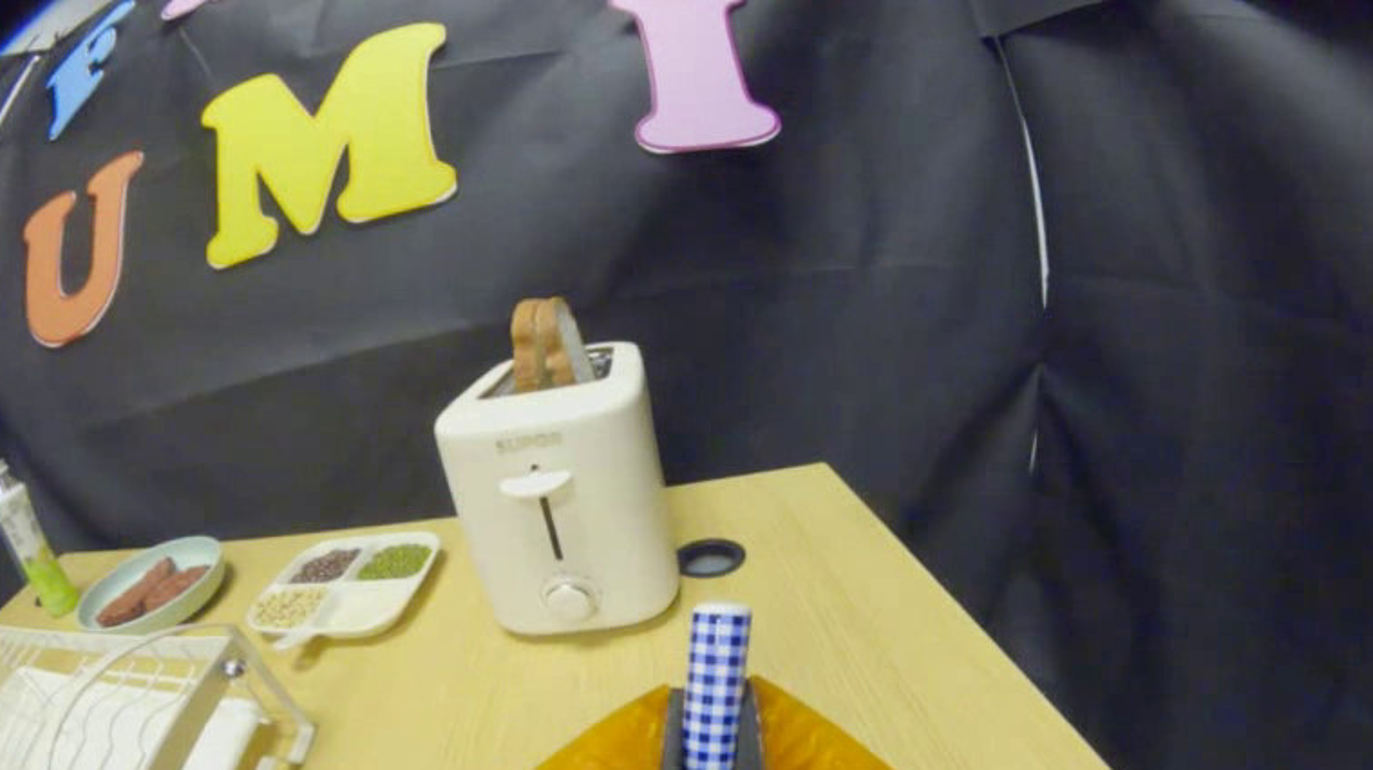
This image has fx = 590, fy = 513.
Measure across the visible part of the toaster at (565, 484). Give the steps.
Physical size ≈ 12.1 cm
Opposite edges: (453, 504), (660, 468)
Size in pixels = √((660 - 453)² + (504 - 468)²) = 210 px
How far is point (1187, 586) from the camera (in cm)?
48.2
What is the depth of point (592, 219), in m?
0.567
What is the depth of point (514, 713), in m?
0.281
